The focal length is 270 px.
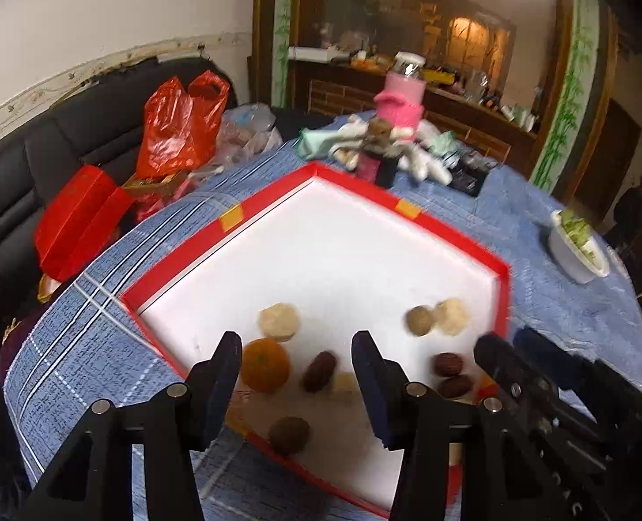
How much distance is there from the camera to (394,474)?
0.128 meters

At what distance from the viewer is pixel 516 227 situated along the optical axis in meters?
0.350

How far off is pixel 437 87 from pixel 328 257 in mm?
1124

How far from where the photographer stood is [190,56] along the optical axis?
0.963 meters

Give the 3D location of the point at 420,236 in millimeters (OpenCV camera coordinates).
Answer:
(110, -27, 288)

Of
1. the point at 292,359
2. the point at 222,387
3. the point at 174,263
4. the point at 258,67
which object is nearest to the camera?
the point at 222,387

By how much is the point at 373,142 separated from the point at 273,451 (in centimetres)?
34.7

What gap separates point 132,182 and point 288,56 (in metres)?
0.963

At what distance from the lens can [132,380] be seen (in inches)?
5.60

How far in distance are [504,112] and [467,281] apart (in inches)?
42.56

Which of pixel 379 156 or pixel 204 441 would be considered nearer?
pixel 204 441

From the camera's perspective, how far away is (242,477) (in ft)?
0.380

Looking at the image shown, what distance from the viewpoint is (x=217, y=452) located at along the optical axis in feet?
0.410

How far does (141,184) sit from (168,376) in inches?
28.03

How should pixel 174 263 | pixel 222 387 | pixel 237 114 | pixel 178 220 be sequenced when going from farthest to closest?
1. pixel 237 114
2. pixel 178 220
3. pixel 174 263
4. pixel 222 387

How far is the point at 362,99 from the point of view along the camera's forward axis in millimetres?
1065

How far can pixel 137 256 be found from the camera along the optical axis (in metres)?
0.206

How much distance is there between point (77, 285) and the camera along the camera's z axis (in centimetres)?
17.3

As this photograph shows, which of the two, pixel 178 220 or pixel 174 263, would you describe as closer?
pixel 174 263

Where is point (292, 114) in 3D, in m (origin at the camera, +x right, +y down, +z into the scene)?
(-0.119, -0.687, 1.144)

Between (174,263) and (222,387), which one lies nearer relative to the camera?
(222,387)

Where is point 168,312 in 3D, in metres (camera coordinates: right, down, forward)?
(-0.119, 0.041, 0.186)

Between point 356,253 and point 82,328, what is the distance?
10.06 inches
